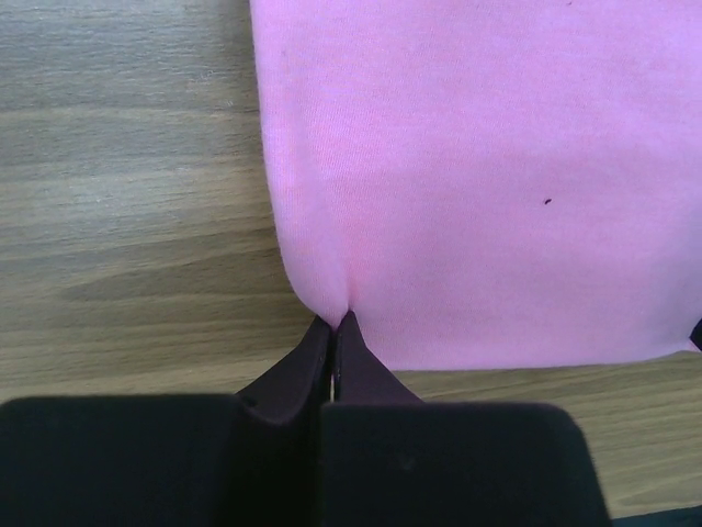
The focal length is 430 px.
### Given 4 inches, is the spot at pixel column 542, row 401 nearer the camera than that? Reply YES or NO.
NO

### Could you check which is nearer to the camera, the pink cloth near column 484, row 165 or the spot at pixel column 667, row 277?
The pink cloth near column 484, row 165

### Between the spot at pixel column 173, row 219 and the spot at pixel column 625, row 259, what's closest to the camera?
The spot at pixel column 173, row 219

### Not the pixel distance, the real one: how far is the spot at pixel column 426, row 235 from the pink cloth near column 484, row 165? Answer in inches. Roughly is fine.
1 inch

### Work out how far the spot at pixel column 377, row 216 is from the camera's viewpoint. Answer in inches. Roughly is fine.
5 inches

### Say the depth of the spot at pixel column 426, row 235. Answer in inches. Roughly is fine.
5 inches

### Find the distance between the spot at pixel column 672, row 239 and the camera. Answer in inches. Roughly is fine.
6 inches

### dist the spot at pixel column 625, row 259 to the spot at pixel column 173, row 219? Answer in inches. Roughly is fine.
6 inches

